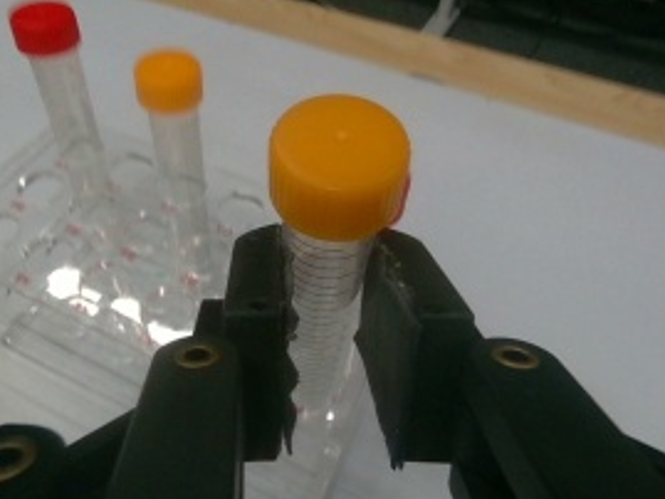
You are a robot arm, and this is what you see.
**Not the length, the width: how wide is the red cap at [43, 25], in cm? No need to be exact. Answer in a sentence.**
From the image, the width of the red cap at [43, 25] is estimated at 2 cm.

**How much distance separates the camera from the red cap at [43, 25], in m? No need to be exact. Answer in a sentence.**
The distance from the camera to the red cap at [43, 25] is 0.17 m.

